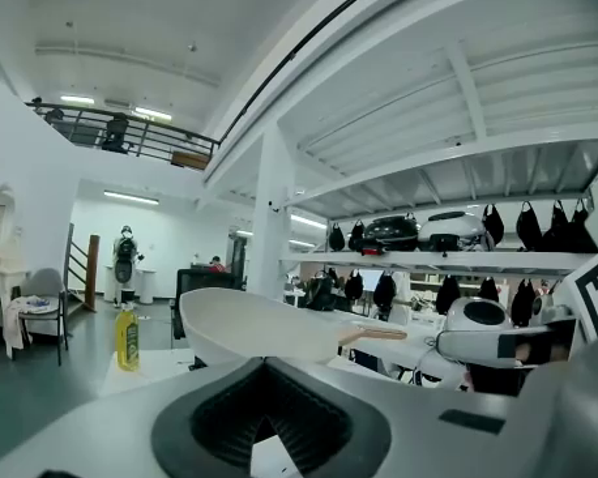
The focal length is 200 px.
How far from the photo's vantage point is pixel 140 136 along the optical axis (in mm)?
2977

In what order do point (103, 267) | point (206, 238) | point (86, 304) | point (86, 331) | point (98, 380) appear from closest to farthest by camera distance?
point (98, 380), point (86, 331), point (86, 304), point (103, 267), point (206, 238)

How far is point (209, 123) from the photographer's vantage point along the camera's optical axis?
5.528 m

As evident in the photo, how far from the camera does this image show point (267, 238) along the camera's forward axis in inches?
60.45

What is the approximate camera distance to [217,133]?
5.203 metres

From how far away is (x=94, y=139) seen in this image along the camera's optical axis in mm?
2431

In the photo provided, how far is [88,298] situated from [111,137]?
10.291 ft

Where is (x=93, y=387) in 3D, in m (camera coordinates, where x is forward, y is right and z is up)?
(0.721, -1.513, -1.107)

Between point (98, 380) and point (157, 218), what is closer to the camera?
point (98, 380)

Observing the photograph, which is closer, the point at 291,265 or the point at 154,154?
the point at 291,265

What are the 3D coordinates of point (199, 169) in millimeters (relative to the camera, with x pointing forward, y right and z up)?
(3812, -2071, 1564)

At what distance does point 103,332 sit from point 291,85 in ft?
11.632

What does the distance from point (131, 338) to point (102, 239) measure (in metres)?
4.617

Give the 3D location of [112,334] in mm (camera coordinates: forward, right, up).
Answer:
(1587, -2284, -1165)

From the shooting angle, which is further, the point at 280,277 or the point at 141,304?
the point at 141,304

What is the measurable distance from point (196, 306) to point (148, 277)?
173.36 inches

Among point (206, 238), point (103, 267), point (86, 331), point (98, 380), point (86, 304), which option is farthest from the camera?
point (206, 238)

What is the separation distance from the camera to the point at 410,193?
123.5 cm

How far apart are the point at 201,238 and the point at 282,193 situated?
363.6 centimetres

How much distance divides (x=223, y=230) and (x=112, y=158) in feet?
9.985

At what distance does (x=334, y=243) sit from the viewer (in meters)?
1.910

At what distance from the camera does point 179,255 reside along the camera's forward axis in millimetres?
4086

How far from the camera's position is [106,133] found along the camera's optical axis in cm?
256.0
